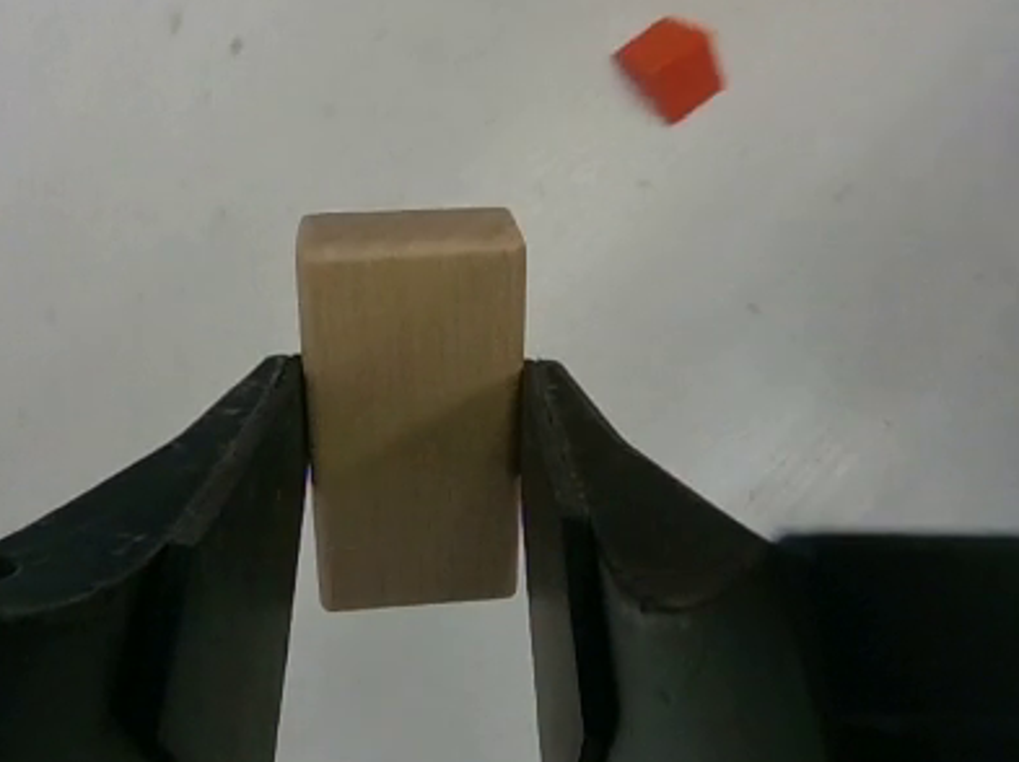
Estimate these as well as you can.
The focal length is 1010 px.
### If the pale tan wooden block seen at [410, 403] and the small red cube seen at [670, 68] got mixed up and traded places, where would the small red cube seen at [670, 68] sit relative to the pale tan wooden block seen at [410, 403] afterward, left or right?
left

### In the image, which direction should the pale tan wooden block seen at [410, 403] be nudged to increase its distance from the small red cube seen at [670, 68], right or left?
left

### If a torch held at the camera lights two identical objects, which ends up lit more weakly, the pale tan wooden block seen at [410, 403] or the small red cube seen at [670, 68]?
the small red cube

